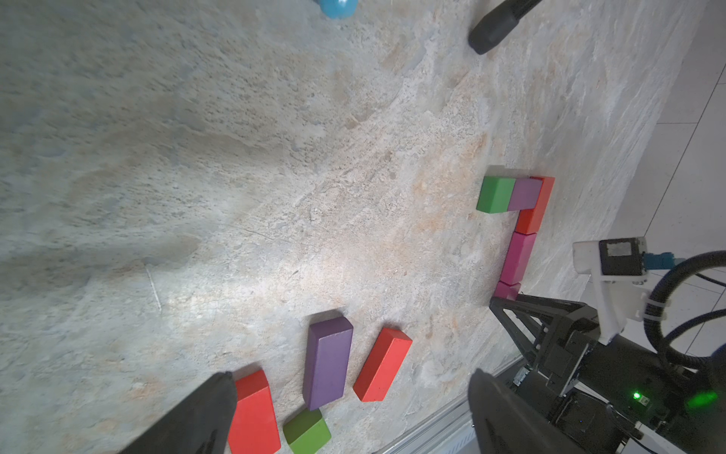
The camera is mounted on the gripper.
Q1. For alignment with the green block at (x=306, y=431), how should the TCP move sideways and vertically in the tool frame? In cm, please.
A1. left: 3.4 centimetres; down: 11.4 centimetres

Q2. Work out how far the gripper fingertips are from the purple block at (x=331, y=333). In cm, please.
A2. 7.7 centimetres

Q3. fingertips to the green block at (x=306, y=431), forward component along the tool axis only? In cm, please.
A3. 4.4 centimetres

